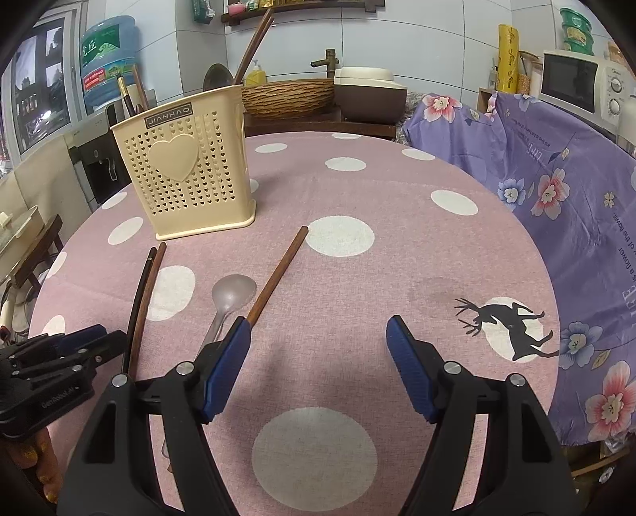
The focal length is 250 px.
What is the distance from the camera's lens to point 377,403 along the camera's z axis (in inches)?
4.99

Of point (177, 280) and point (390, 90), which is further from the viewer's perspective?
point (390, 90)

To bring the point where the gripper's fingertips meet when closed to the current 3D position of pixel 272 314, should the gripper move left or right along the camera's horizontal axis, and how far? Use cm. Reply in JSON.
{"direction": "left", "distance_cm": 3.7}

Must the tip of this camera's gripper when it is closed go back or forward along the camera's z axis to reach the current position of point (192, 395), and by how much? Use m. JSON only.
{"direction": "back", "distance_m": 0.066}

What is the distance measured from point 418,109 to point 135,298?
85.4cm

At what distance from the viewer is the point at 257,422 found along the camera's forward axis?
0.393 ft

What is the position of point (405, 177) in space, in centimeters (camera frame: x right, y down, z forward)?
(13.8, -12.5, 35.7)

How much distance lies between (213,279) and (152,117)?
17.1 centimetres

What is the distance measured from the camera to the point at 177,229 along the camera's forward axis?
0.258 m

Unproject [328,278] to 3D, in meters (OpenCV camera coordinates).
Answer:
(0.008, 0.019, 0.207)

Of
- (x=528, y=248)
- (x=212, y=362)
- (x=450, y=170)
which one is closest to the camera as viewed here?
(x=212, y=362)

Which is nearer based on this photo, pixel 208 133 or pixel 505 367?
pixel 505 367

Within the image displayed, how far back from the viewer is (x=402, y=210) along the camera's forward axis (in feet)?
0.925

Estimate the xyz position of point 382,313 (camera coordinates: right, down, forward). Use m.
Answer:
(0.049, 0.044, 0.178)

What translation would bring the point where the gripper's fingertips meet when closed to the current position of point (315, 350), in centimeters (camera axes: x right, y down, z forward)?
(-0.3, 2.8, 2.9)

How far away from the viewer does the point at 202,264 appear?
22.6 centimetres

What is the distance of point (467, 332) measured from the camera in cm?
15.6

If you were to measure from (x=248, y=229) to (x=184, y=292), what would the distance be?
0.102 meters

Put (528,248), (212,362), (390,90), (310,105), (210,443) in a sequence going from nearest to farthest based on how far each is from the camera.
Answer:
1. (212,362)
2. (210,443)
3. (528,248)
4. (390,90)
5. (310,105)

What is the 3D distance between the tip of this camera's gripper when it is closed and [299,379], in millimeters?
47

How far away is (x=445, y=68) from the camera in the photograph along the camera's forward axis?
2.590 ft

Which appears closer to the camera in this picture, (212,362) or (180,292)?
(212,362)

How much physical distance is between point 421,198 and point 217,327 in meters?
0.289

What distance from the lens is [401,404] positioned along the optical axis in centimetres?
12.4

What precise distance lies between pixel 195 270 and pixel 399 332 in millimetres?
199

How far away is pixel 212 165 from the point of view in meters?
0.215

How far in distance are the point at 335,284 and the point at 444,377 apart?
13.8cm
